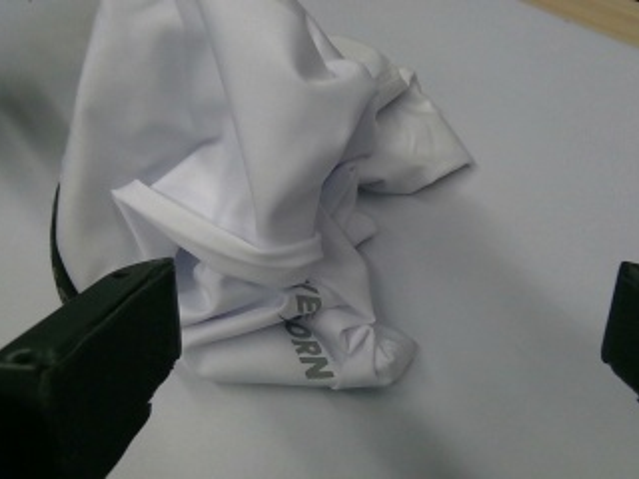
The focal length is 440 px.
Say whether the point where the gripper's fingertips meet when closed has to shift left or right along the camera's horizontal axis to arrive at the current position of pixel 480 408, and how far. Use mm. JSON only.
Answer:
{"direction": "right", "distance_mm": 44}

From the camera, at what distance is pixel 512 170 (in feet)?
0.712

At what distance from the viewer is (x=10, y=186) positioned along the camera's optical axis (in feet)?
0.837

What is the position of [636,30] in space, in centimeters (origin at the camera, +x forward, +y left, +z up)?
(28.2, -21.7, 14.3)

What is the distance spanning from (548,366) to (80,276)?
17.8 centimetres

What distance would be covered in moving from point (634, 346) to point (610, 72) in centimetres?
24.0

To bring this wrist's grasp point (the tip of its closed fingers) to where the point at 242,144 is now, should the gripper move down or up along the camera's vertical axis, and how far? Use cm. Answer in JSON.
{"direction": "up", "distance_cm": 3.5}

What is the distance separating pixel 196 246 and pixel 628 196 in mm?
198

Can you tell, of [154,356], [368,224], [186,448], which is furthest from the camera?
[368,224]

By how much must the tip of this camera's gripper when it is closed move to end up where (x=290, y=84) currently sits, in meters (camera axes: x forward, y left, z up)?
(0.014, 0.024, 0.051)

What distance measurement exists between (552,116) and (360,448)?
201 mm

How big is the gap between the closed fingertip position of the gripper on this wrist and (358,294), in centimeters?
5.6

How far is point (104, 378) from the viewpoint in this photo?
67 mm

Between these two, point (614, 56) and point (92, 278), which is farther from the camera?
point (614, 56)

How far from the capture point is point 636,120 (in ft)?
0.737

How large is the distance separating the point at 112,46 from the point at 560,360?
193 mm

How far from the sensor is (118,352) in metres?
0.070

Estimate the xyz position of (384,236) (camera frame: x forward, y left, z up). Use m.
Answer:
(0.204, -0.031, 0.001)

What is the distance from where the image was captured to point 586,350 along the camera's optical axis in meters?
0.163

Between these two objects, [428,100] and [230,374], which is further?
[428,100]

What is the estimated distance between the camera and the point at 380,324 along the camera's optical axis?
6.96 inches

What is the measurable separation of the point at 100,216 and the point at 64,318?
0.101 meters

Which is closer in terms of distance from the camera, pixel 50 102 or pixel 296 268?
pixel 296 268

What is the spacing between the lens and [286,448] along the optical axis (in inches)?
6.23

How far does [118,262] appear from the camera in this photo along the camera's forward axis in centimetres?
16.6

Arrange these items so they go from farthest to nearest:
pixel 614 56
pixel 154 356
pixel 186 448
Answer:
pixel 614 56, pixel 186 448, pixel 154 356

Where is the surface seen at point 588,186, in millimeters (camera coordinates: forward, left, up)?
(205, -133, 26)
